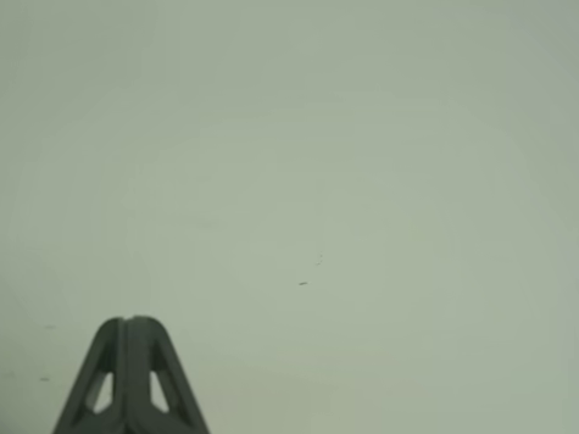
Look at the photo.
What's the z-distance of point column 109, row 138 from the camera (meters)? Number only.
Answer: 0.622
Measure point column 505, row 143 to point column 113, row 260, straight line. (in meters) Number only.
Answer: 0.412
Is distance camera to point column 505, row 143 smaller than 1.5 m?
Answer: yep
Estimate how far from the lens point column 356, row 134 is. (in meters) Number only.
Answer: 0.657
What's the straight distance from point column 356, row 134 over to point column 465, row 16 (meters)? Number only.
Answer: 0.135
